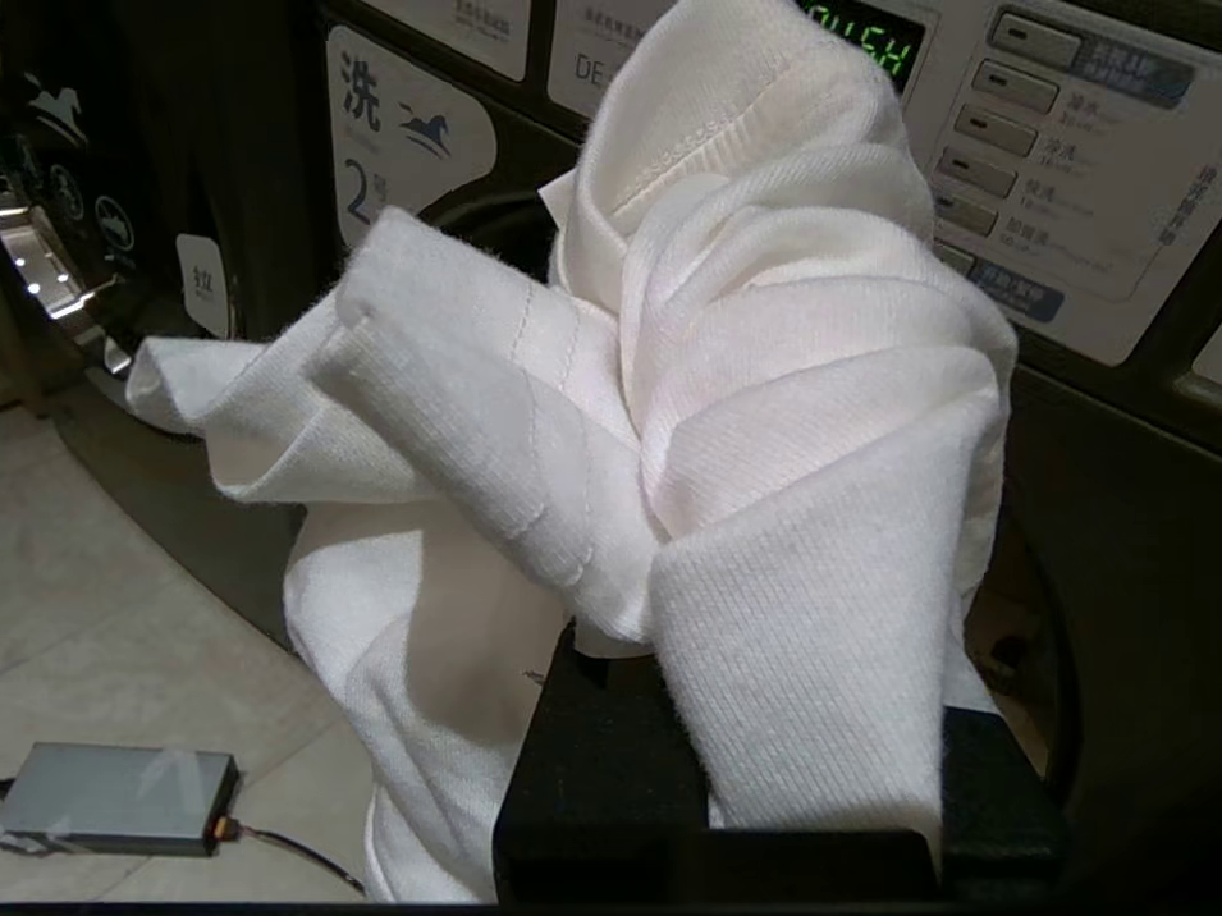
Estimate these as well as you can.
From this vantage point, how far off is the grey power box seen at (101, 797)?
883 mm
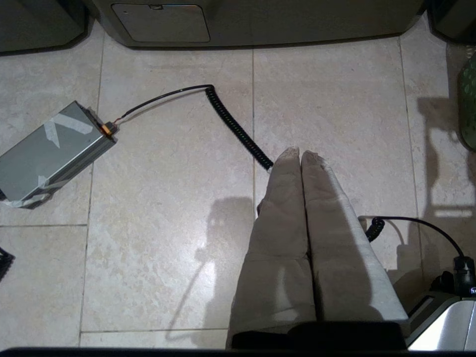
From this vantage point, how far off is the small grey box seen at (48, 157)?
618 mm
